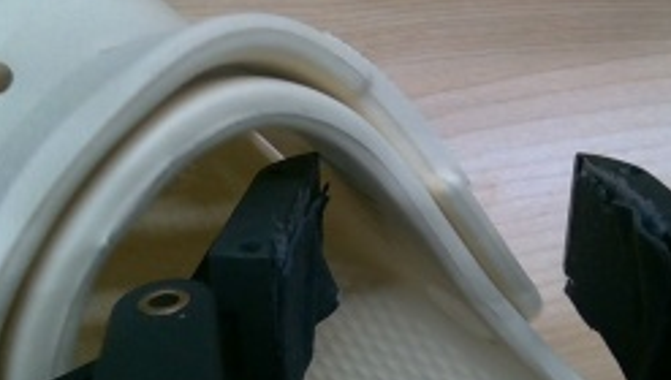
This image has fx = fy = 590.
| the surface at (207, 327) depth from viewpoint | 6.9cm |
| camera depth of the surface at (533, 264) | 16.9cm |
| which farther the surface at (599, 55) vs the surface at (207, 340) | the surface at (599, 55) |
